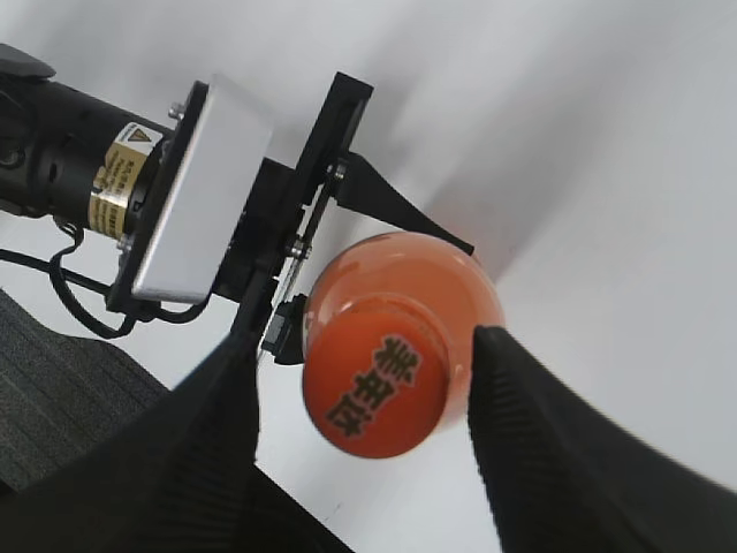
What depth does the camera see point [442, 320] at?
13.1 centimeters.
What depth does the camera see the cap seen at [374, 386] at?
10.7 centimeters.
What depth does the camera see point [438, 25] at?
33.7 centimeters.
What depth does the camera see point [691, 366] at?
31.5 centimeters.
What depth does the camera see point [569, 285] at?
32.7 centimeters.
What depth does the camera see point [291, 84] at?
35.6 centimeters.
